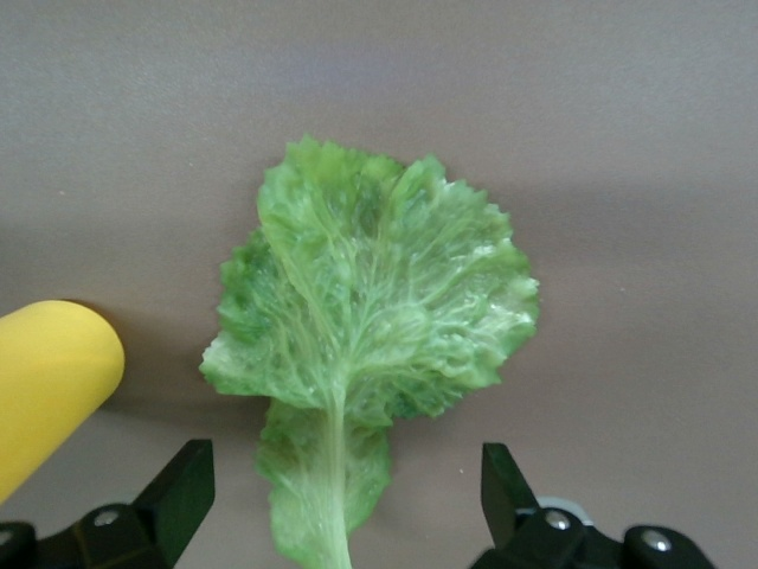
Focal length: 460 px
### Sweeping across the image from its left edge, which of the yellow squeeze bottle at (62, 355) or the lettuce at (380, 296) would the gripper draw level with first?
The yellow squeeze bottle.

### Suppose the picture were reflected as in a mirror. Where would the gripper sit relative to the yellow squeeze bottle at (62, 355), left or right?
Left.

